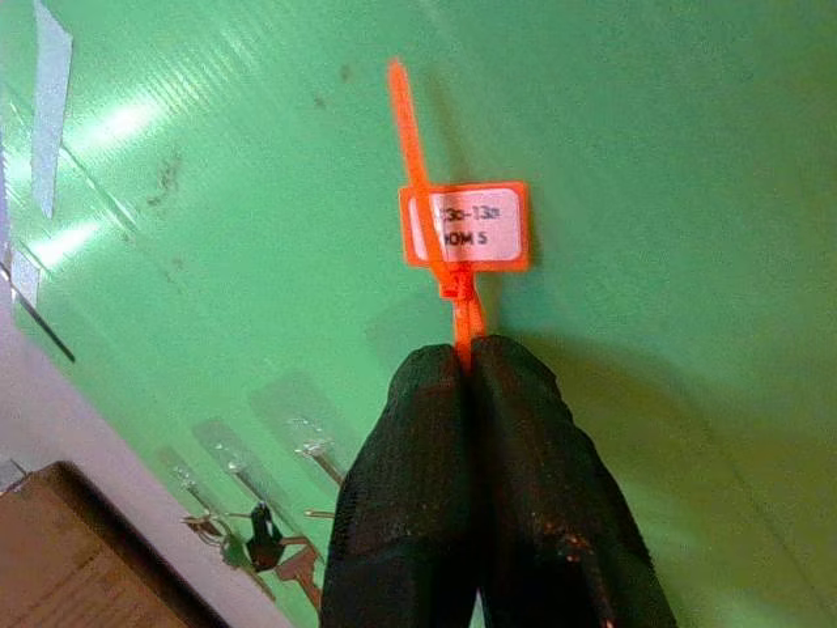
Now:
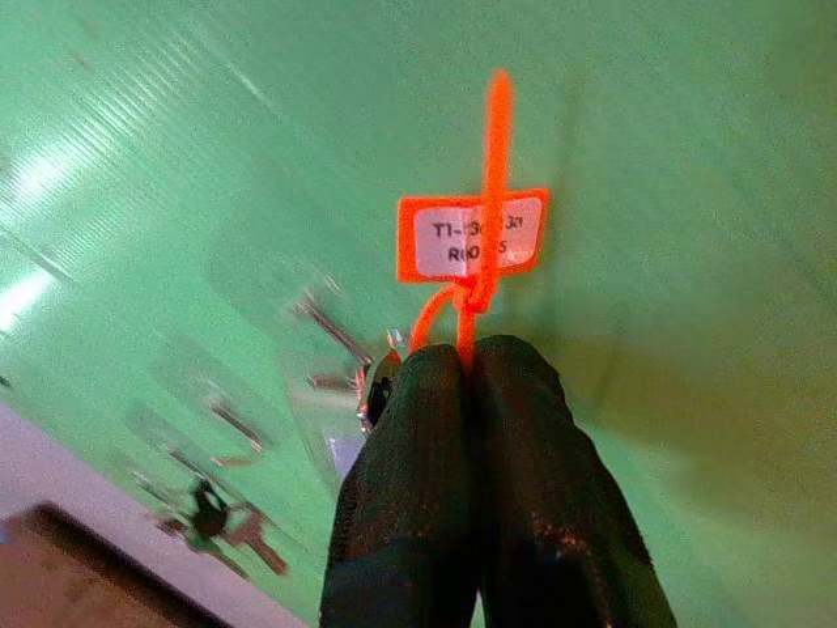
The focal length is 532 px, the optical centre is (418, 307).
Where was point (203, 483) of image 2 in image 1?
[260, 507]
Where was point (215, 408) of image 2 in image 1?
[315, 455]
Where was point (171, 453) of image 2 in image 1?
[237, 473]
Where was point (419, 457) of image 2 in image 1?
on the gripper
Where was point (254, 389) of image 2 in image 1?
hidden
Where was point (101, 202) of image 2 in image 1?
[266, 228]
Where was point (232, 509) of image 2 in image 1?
[288, 542]
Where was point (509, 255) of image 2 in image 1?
moved
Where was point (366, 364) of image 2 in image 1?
hidden
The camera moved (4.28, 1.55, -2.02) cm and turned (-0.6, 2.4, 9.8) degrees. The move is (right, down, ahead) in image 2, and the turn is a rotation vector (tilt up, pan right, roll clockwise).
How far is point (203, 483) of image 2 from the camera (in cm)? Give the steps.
Same point in image 1: (260, 507)
Lens distortion: small
Without the rotation = (260, 507) rotated by (0.6, -2.4, -9.8) degrees = (273, 529)
Disparity in x = 273 − 203 = 70 px
Pixels from centre = 273 − 418 = -145 px
Depth = (focal length × move right − pixels from centre × move ahead) / disparity = (532 × 4.28 − (-145) × (-2.02)) / 70 = (2276.96 − 292.9) / 70 = 1984.06 / 70 = 28.3 cm
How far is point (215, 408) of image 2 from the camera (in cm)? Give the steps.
Same point in image 1: (315, 455)
Lens distortion: small
Without the rotation = (315, 455) rotated by (0.6, -2.4, -9.8) degrees = (319, 468)
Disparity in x = 319 − 215 = 104 px
Pixels from centre = 319 − 418 = -99 px
Depth = (focal length × move right − pixels from centre × move ahead) / disparity = (532 × 4.28 − (-99) × (-2.02)) / 104 = (2276.96 − 199.98) / 104 = 2076.98 / 104 = 20.0 cm
